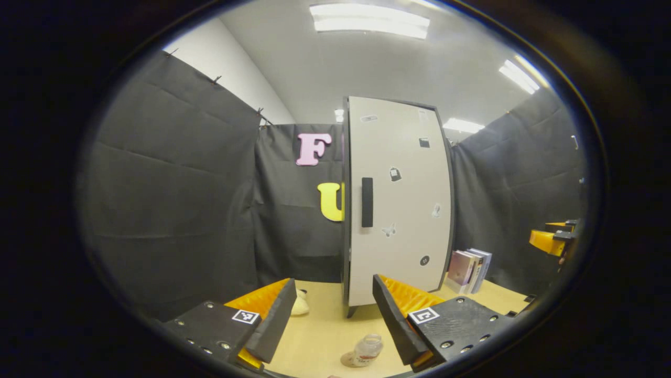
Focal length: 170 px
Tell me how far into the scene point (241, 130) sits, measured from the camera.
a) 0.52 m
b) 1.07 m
b
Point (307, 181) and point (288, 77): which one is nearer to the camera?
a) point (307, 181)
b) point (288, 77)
a
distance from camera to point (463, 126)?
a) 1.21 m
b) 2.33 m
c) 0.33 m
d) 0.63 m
b
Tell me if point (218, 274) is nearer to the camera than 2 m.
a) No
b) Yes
b
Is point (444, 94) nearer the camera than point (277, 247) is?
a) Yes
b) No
b
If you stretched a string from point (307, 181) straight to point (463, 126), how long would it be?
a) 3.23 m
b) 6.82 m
a
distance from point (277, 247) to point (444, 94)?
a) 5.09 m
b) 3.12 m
b
